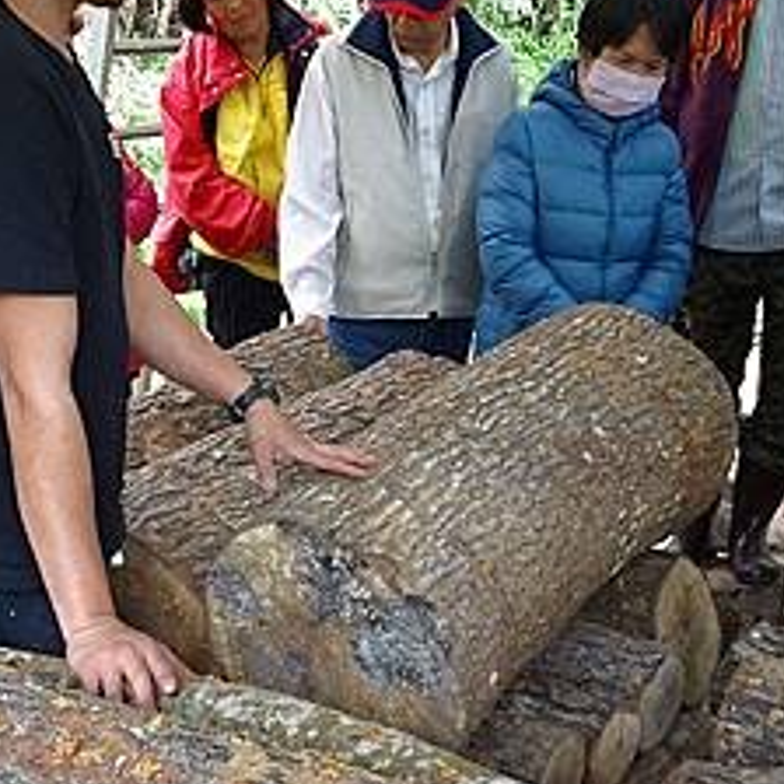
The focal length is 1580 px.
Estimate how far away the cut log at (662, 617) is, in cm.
290.2
